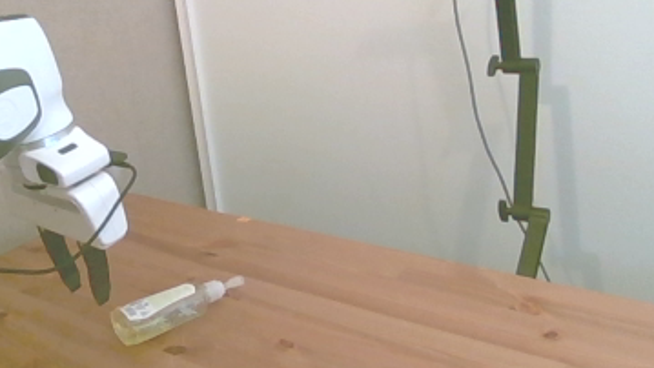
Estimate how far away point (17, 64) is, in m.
0.73
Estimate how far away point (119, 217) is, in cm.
77.2
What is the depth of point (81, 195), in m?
0.74
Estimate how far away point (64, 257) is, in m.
0.87
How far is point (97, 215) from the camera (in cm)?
75.3
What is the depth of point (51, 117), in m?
0.77
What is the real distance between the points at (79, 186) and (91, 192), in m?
0.01
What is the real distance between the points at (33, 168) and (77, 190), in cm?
5.6
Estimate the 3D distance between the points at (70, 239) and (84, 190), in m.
0.15
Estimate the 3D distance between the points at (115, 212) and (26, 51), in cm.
19.1
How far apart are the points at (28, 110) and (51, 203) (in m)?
0.14
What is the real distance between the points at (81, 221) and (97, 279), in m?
0.10
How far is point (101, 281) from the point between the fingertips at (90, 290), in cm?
4.0
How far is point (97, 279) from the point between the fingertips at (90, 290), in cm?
4.5
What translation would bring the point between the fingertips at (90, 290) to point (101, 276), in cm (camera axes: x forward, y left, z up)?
-3.3, -1.9, 2.5
